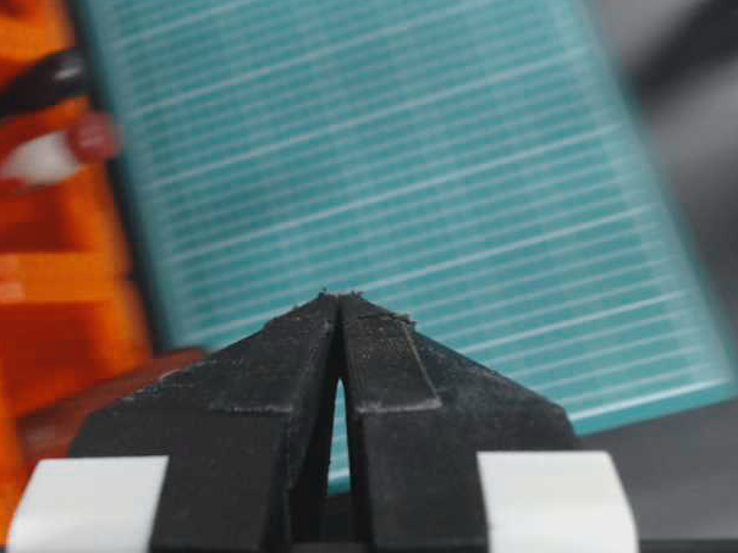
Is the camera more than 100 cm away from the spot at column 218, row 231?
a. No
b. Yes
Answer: a. No
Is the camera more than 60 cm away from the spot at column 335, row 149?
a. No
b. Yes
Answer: a. No
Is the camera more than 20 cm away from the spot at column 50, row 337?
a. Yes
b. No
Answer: a. Yes
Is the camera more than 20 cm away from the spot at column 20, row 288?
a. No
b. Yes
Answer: b. Yes
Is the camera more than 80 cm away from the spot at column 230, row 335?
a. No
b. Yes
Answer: a. No
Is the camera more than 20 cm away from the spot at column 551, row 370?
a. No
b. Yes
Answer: b. Yes
